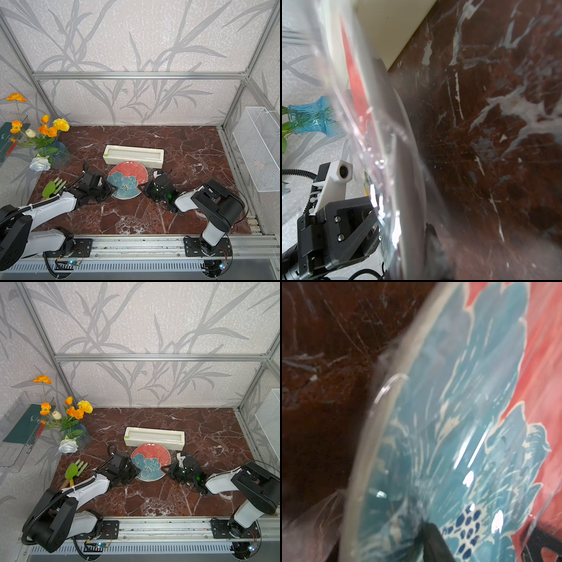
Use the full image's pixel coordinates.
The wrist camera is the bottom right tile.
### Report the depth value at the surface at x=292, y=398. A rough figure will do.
about 8 cm

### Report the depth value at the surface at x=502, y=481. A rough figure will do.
about 14 cm

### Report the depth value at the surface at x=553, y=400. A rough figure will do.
about 15 cm

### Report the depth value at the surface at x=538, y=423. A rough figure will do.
about 14 cm

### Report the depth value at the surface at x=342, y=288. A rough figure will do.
about 8 cm

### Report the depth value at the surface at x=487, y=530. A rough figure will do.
about 15 cm

